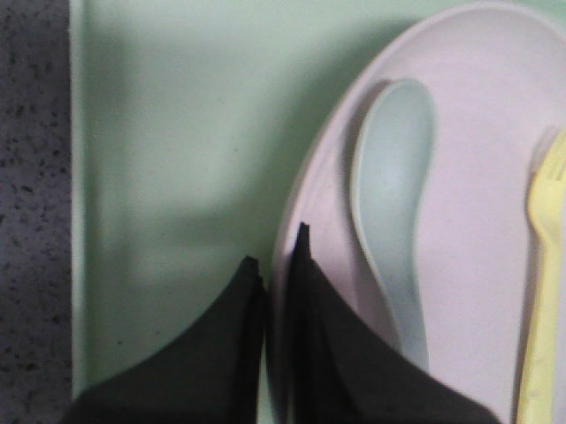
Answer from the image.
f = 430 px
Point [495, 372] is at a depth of 20 cm.
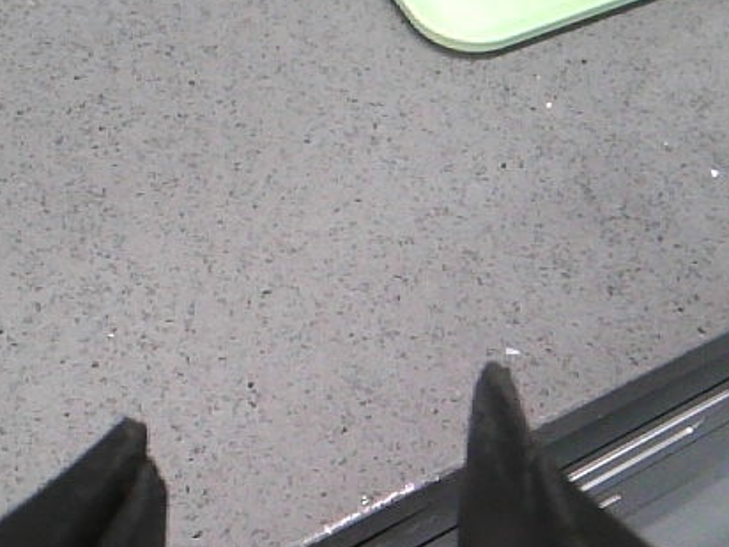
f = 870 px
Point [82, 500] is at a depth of 9 cm.
